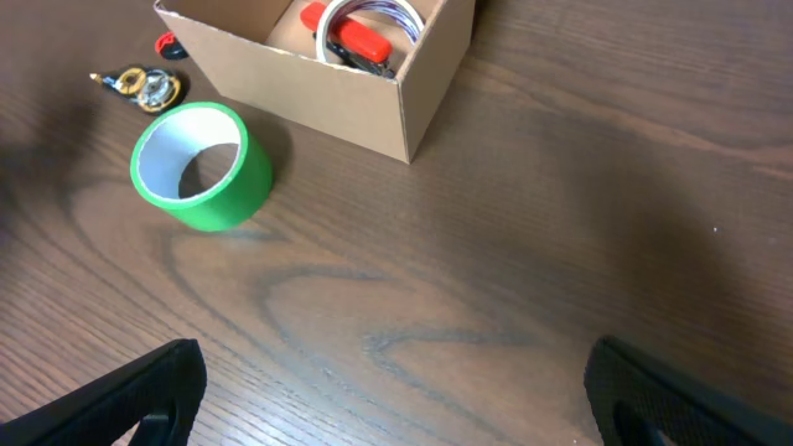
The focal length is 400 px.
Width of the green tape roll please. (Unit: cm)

10.0 centimeters

